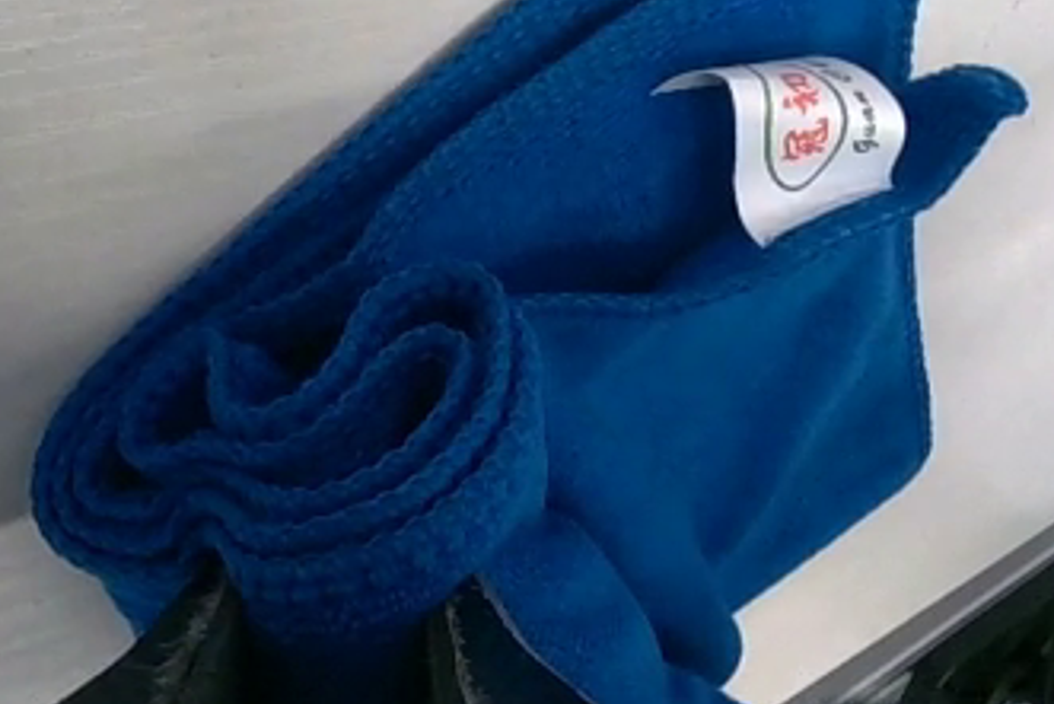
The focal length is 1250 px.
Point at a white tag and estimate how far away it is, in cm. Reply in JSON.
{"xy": [816, 119], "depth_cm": 15.9}
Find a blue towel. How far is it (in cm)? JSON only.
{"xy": [504, 352], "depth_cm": 13.2}
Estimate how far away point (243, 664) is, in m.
0.128
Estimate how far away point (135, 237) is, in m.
0.139
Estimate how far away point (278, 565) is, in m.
0.124
